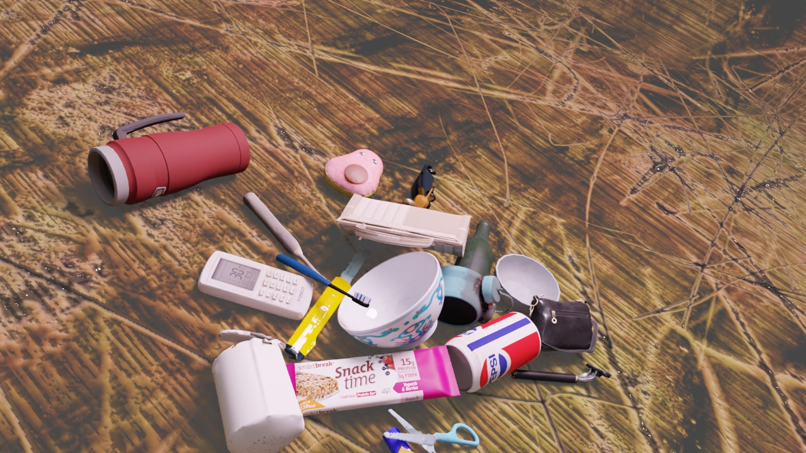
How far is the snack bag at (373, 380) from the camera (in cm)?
66.7
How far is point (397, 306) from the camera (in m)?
0.692
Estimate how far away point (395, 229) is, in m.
0.733
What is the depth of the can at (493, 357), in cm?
74.8
